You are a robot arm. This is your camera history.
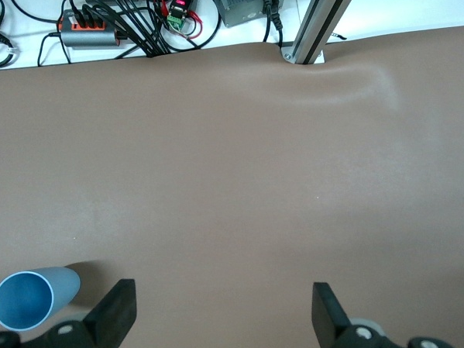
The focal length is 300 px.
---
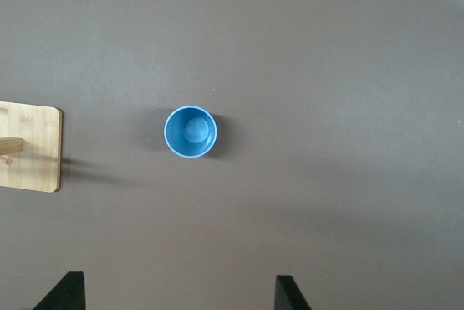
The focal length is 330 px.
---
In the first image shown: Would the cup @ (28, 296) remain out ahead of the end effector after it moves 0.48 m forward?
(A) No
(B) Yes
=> A
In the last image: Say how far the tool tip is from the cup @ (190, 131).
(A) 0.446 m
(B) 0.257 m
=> A
